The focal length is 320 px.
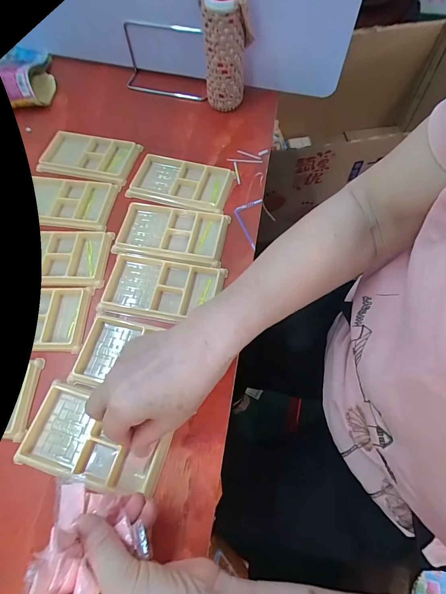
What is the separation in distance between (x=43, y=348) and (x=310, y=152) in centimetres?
57.8

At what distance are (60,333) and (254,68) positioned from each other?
48.5cm

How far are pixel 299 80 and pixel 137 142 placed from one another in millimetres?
271

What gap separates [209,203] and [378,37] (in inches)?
32.81

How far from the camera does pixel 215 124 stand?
19.48 inches

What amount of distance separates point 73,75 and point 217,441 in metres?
0.652

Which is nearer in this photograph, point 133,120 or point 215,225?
point 215,225

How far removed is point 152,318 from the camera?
1.177ft

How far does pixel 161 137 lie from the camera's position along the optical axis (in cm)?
49.5

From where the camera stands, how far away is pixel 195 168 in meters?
0.452

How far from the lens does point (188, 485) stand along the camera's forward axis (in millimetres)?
290

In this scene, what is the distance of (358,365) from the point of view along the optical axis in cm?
30.6

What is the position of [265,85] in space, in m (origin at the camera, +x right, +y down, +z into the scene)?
(0.071, -0.351, 0.522)

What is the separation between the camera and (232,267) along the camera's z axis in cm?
38.9

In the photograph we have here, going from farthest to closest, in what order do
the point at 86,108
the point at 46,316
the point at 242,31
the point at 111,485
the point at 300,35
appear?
the point at 86,108, the point at 242,31, the point at 300,35, the point at 46,316, the point at 111,485

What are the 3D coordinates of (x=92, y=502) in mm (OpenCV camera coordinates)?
(-99, 158, 241)

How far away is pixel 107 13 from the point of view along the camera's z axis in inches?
19.32

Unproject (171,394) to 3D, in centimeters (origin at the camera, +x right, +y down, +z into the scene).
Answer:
(-3.9, 7.4, 23.7)

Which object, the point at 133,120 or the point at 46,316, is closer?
the point at 46,316

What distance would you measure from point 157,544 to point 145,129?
1.768ft

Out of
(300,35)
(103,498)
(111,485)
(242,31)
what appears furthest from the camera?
(242,31)

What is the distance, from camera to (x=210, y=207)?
1.364 feet

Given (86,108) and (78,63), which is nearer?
(86,108)
